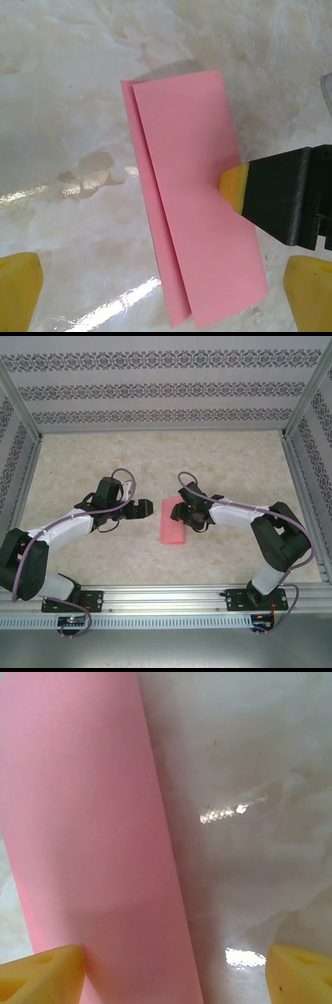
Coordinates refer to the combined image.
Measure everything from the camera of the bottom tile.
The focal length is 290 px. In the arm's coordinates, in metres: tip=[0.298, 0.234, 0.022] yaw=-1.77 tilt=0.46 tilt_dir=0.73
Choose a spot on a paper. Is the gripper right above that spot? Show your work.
Paper: at (79, 832)
Going straight down, the gripper lands at: (181, 950)
Gap right in the picture ≈ -0.036 m
Gap up in the picture ≈ 0.040 m
Picture right, in the arm's axes = (cos(yaw), sin(yaw)) = (cos(-1.77), sin(-1.77)) = (-0.198, -0.980)
Picture up, in the arm's axes = (-sin(yaw), cos(yaw)) = (0.980, -0.198)
Move = gap right · picture right + gap up · picture up = -0.036 · (-0.198, -0.980) + 0.040 · (0.980, -0.198) = (0.046, 0.027) m
Goal = tip + move = (0.298, 0.234) + (0.046, 0.027) = (0.344, 0.261) m
Distance to move = √(0.046² + 0.027²) = 0.053 m
Lined up (within 0.02 m)? 0.053 ≥ 0.02, so no
